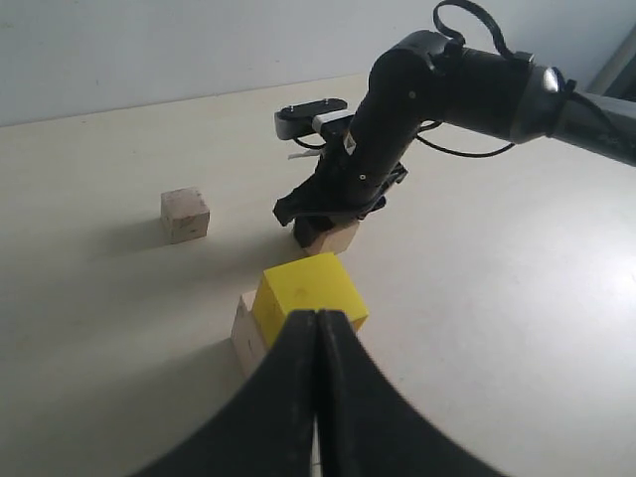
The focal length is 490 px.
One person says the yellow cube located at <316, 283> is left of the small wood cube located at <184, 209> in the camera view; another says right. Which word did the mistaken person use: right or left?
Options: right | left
left
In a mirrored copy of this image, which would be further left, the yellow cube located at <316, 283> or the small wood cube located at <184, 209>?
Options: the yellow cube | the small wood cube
the yellow cube
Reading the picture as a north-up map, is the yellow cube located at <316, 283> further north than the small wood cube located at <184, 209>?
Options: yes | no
no
